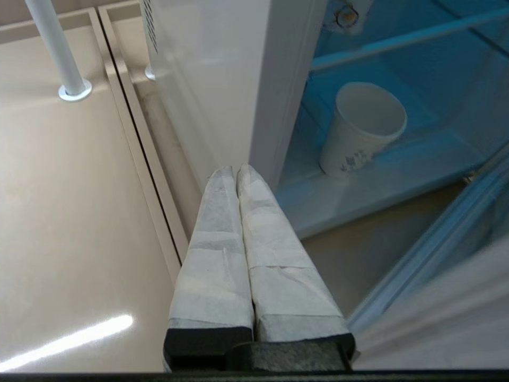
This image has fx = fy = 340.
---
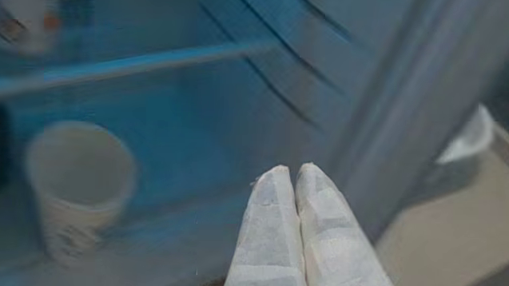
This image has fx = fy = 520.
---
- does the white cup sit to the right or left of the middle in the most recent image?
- Left.
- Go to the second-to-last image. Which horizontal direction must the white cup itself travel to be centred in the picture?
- Left.
